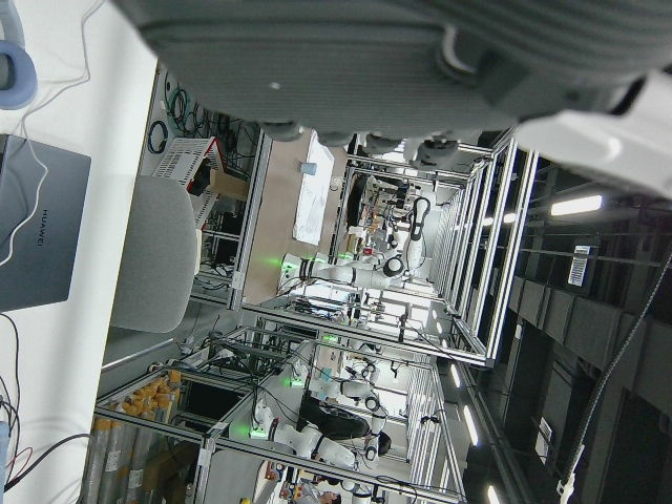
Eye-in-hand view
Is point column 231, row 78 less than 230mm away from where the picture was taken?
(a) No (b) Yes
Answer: (b)
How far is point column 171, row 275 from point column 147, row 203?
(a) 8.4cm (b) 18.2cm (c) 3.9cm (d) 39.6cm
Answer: (b)
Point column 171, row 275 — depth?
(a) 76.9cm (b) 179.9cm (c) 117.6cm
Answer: (c)
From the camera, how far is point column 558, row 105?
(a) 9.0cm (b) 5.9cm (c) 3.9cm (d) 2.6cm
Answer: (a)
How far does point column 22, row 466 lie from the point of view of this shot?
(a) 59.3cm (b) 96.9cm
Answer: (b)
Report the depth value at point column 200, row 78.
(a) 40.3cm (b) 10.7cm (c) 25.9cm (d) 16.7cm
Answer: (b)
